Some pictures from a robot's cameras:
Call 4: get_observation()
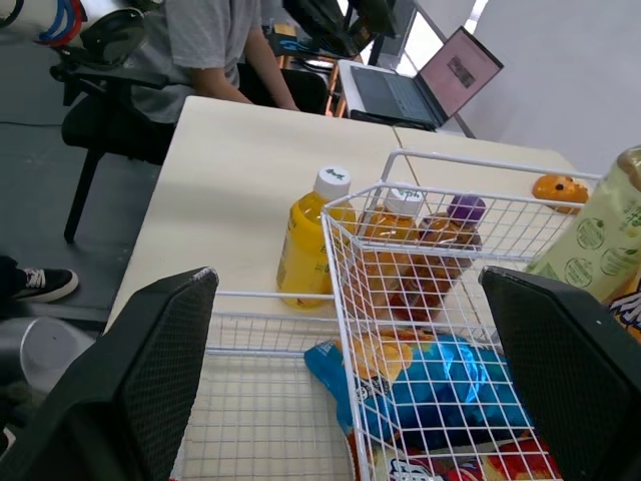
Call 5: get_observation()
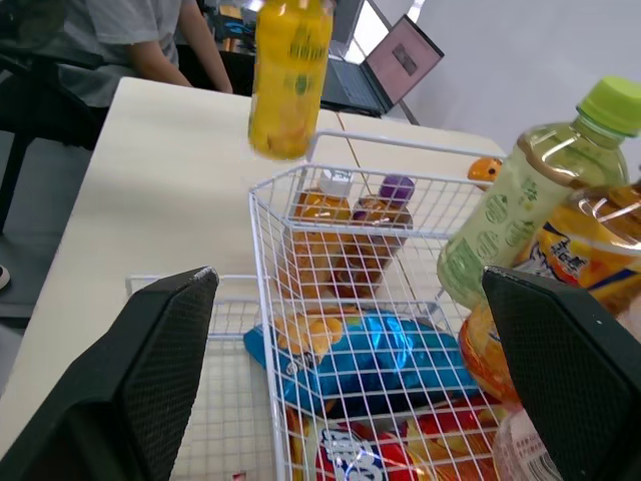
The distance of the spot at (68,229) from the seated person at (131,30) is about 67.2 cm.
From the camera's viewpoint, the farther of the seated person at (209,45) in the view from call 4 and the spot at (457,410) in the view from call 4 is the seated person at (209,45) in the view from call 4.
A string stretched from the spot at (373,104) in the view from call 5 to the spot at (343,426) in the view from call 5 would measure 101.3 cm.
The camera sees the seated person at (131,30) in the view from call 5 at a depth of 86.5 cm.
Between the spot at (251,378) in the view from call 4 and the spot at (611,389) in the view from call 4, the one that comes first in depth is the spot at (611,389) in the view from call 4.
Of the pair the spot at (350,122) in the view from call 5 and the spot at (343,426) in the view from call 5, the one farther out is the spot at (350,122) in the view from call 5.
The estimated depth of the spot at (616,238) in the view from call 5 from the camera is 15.8 cm.
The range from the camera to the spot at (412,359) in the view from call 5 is 28.3 cm.
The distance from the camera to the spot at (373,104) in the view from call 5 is 112.2 cm.
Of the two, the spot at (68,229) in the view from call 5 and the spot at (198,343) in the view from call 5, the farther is the spot at (68,229) in the view from call 5.
